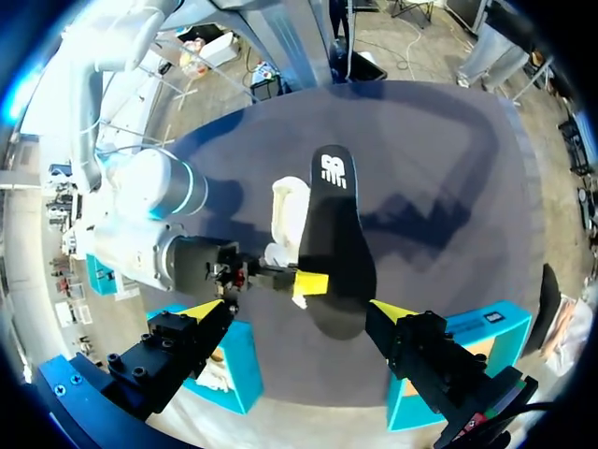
What's the camera depth reading for pixel (x=249, y=318) (m)?
=> 0.519 m.
Answer this for the image: pixel (x=434, y=291) closer to the camera than the insole located at (x=335, y=243)? Return a boolean.
=> false
how far away is pixel (x=317, y=227) from the camera in this shot
Answer in m.
=> The camera is 0.223 m from pixel (x=317, y=227).
